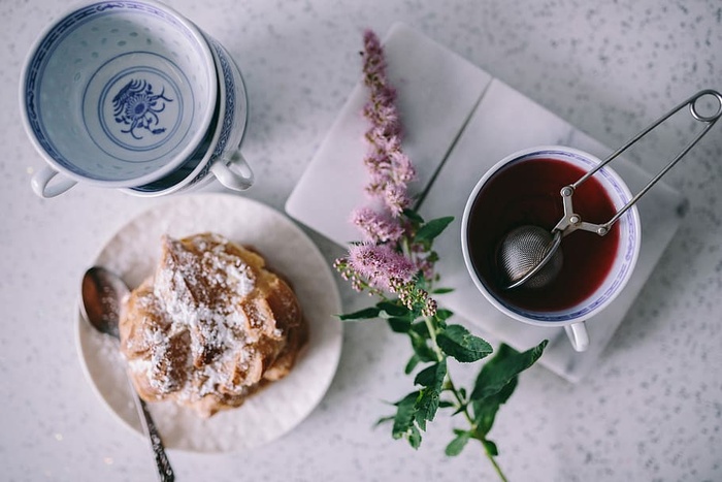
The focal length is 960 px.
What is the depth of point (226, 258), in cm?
51.8
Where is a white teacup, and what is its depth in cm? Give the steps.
Position in the image: (579, 249)
Endpoints: (509, 156), (599, 321)
Size in the image = √((599 - 509)² + (321 - 156)²) = 188 px
True size ≈ 9.5 cm
Distance = focal length × true size / size in the image = 960 × 9.5 / 188 = 48.5 cm
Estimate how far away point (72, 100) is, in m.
0.514
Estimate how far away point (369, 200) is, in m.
0.530
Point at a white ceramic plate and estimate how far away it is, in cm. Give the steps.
Position in the image: (282, 258)
Endpoints: (209, 194), (236, 448)
Size in the image = √((236 - 209)² + (448 - 194)²) = 255 px
True size ≈ 14.7 cm
Distance = focal length × true size / size in the image = 960 × 14.7 / 255 = 55.3 cm
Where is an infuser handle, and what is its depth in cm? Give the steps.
Position in the image: (674, 161)
Endpoints: (595, 225), (719, 93)
Size in the image = √((719 - 595)² + (225 - 93)²) = 181 px
True size ≈ 8.8 cm
Distance = focal length × true size / size in the image = 960 × 8.8 / 181 = 46.7 cm
